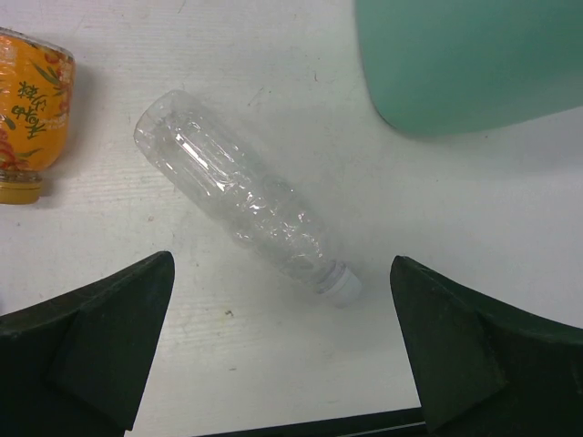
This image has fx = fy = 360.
Which way — left or right — should the gripper slide to line up with the mint-green bin seen at 454,66? Right.
In the frame, are the jaws right or left of the bottle seen at 37,68? Right.
